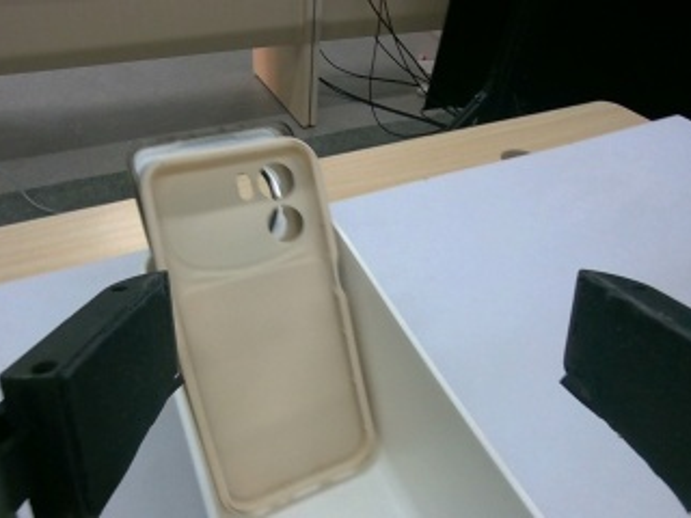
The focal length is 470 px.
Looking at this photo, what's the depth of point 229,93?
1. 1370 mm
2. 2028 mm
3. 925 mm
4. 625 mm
2. 2028 mm

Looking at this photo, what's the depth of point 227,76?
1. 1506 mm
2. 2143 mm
2. 2143 mm

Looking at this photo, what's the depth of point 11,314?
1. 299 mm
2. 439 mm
1. 299 mm

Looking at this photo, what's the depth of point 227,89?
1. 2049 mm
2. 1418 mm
1. 2049 mm

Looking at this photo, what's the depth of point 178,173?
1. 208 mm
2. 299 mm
1. 208 mm

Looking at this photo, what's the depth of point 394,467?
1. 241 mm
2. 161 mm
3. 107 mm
1. 241 mm

